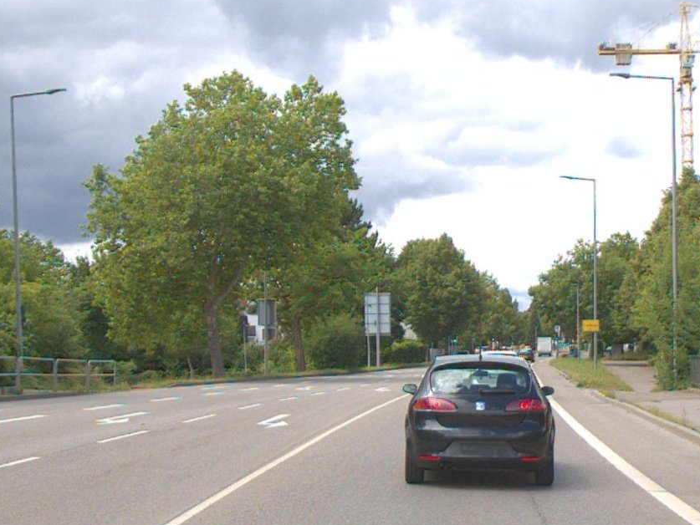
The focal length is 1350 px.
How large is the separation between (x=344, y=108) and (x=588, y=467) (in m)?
53.0

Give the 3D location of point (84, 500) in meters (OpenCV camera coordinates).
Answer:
(-2.63, 2.25, 13.52)

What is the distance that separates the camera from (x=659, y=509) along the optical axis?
42.4 feet

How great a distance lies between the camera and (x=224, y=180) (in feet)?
212

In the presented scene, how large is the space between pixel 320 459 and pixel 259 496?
4.67m

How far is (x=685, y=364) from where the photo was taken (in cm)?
4454

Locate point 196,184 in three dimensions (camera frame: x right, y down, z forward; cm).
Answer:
(-702, -341, 6366)

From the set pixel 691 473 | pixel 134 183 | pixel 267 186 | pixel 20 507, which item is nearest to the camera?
pixel 20 507

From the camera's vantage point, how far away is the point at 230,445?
20.8 metres

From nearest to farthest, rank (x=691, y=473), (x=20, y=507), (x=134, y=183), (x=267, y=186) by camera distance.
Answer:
(x=20, y=507)
(x=691, y=473)
(x=267, y=186)
(x=134, y=183)

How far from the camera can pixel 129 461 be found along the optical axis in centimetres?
1802

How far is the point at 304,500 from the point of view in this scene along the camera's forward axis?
13634 millimetres

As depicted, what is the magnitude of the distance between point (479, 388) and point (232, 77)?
55122 mm

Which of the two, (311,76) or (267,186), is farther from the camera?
(311,76)

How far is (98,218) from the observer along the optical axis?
221 feet

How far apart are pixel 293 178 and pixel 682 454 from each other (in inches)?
1818

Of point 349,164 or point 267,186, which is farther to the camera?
point 349,164

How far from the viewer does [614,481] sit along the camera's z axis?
1572 centimetres

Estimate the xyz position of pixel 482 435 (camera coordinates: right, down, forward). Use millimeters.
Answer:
(1416, 1773, 14336)

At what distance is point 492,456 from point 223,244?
52157 mm

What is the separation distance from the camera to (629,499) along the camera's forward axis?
13.9 meters

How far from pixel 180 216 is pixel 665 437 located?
42241mm
